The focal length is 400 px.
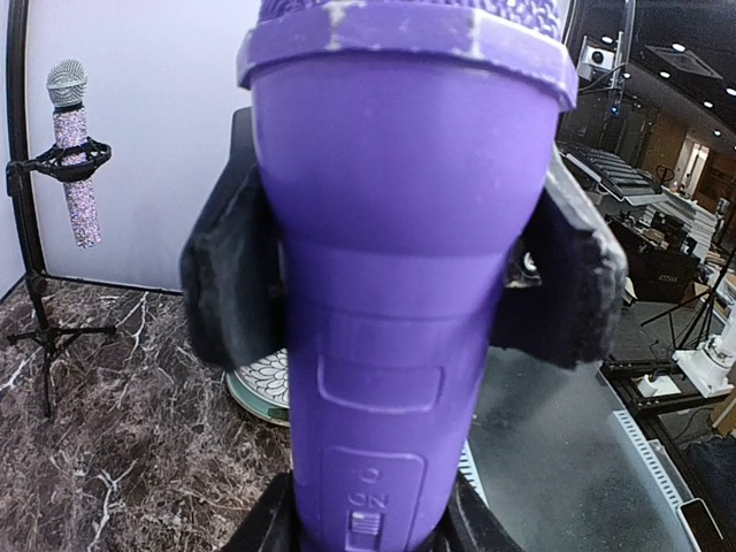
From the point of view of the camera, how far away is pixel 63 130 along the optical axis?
340mm

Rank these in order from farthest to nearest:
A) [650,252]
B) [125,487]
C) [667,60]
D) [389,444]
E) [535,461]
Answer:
[667,60], [650,252], [535,461], [125,487], [389,444]

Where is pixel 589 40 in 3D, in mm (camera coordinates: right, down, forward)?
(427, -438, 552)

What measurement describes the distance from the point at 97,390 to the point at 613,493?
2.533 feet

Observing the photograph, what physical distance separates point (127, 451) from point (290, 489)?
450 mm

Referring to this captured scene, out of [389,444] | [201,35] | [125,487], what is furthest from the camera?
[201,35]

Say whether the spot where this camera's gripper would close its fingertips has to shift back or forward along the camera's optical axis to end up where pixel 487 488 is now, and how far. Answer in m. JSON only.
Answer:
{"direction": "forward", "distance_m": 0.358}

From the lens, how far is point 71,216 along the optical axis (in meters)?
0.41

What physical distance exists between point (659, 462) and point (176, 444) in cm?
76.9

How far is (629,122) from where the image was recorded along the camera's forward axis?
3594 mm

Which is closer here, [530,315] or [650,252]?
[530,315]

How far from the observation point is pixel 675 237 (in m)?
3.01

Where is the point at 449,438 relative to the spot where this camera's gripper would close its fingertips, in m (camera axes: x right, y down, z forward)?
(0.012, -0.028, -0.034)

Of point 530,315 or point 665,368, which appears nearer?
point 530,315

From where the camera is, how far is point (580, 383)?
66.6 cm

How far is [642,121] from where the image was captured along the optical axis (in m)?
3.52

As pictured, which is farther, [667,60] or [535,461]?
[667,60]

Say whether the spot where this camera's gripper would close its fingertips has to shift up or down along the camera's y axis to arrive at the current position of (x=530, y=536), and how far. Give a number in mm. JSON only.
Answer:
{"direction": "down", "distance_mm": 269}

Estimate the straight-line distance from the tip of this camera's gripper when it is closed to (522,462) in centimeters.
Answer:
50.8

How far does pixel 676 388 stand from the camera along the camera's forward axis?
0.66 meters

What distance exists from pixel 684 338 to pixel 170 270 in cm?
362.1

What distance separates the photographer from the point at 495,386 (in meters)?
0.63

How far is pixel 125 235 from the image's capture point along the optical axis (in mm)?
692

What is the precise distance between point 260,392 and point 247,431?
55mm

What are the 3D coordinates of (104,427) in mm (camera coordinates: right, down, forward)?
(-330, 194, 413)

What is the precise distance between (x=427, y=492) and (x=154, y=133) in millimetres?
721

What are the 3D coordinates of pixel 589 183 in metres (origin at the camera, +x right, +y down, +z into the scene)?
(0.444, -0.181, 0.656)
